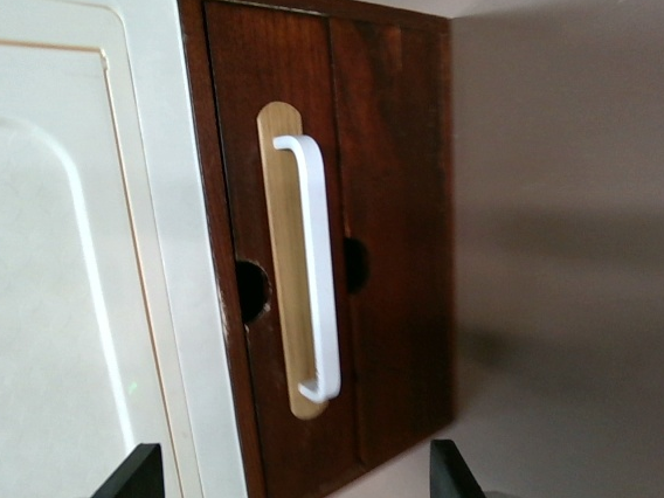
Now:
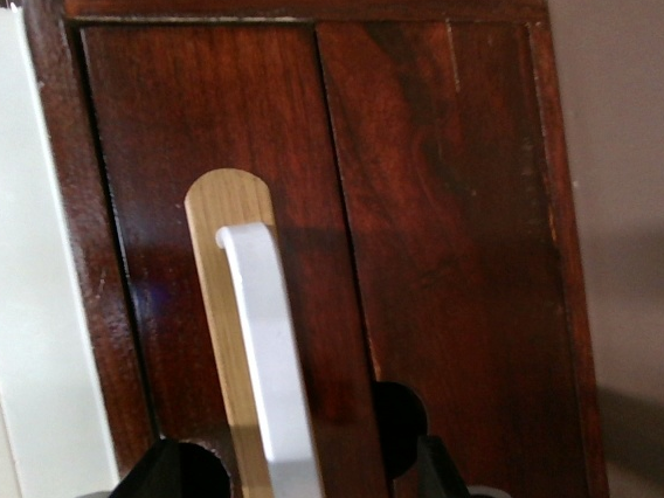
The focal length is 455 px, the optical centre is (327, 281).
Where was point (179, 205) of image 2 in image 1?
[253, 120]
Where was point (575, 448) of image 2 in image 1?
[442, 288]
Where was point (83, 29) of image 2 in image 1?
[206, 3]
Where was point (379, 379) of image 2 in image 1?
[349, 236]
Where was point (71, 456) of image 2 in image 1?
[189, 263]
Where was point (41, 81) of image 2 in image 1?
[185, 33]
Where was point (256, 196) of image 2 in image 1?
[294, 121]
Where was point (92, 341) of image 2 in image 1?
[206, 195]
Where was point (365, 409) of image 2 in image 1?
[340, 253]
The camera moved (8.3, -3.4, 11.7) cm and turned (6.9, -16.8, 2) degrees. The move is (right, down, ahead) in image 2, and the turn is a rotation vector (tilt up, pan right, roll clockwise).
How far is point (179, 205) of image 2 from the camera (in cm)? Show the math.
Same point in image 1: (253, 120)
Lens distortion: small
Corrected for the turn = (253, 120) rotated by (-6.9, 16.8, -2) degrees = (383, 181)
Disparity in x = 383 - 179 = 204 px
Pixels from centre = 383 - 327 = 56 px
Depth = (focal length × move right - pixels from centre × move ahead) / disparity = (455 × 8.3 - 56 × 11.7) / 204 = (3776.5 - 655.2) / 204 = 3121.3 / 204 = 15.3 cm
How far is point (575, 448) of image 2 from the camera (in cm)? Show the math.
Same point in image 1: (442, 288)
Lens distortion: small
Corrected for the turn = (442, 288) rotated by (-6.9, 16.8, -2) degrees = (604, 341)
Disparity in y = 341 - 448 = -107 px
Pixels from centre = 341 - 281 = 60 px
Depth = (focal length × move down - pixels from centre × move ahead) / disparity = (455 × (-3.4) - 60 × 11.7) / (-107) = (-1547 - 702) / (-107) = -2249 / (-107) = 21.0 cm
